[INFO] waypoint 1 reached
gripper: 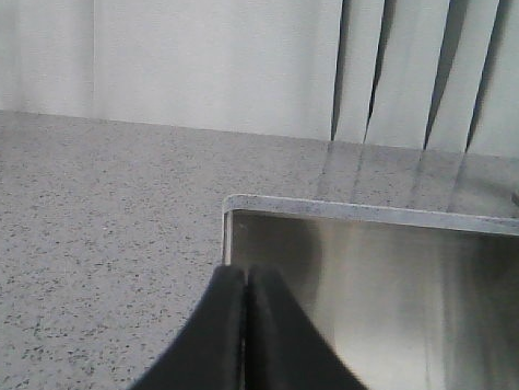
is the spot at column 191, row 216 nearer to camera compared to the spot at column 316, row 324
Yes.
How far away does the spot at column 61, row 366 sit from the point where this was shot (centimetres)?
Roughly 25.2cm.
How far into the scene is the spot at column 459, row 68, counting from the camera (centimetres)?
Roughly 58.7cm.
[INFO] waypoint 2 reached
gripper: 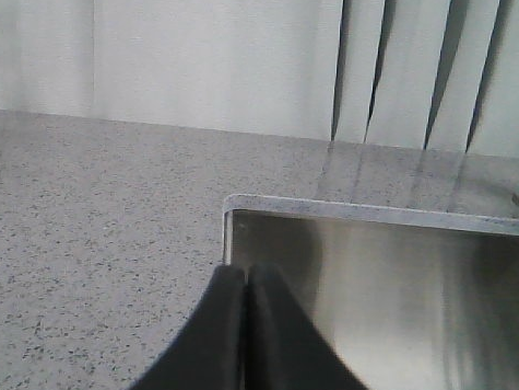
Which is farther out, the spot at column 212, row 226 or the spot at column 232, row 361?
The spot at column 212, row 226.
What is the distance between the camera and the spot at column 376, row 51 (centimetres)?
Roughly 57.9cm.
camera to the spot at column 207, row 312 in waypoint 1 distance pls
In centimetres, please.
Roughly 8.5cm.
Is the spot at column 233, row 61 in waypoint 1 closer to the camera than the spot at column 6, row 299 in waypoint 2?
No.
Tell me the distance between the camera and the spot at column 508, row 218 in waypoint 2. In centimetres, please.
Roughly 48.4cm.
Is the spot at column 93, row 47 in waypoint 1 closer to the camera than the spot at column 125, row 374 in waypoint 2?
No.
